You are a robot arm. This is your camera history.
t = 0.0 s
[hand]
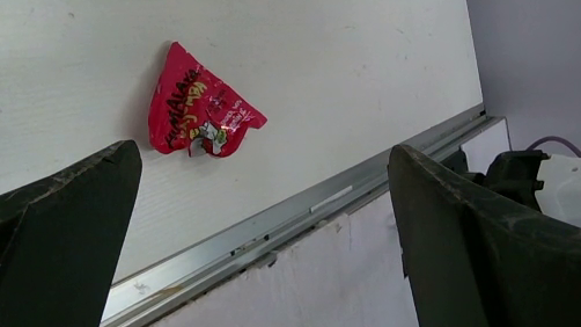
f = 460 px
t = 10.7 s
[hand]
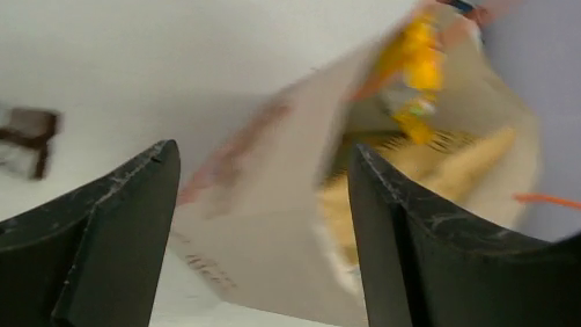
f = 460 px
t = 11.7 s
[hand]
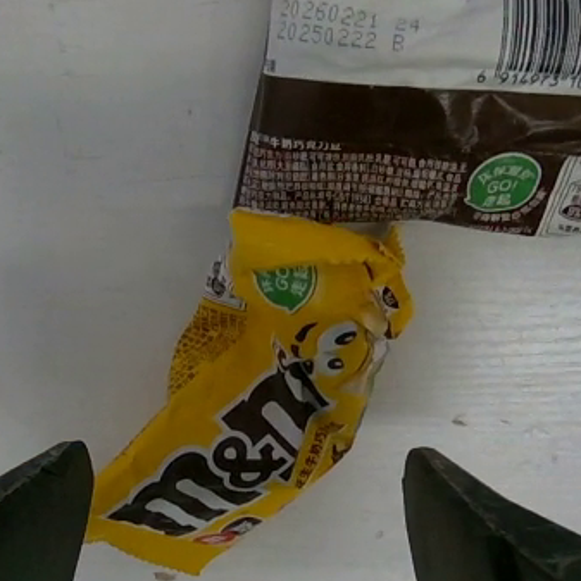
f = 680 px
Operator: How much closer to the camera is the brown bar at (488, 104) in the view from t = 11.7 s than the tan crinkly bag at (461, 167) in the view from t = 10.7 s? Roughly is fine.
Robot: 20 centimeters
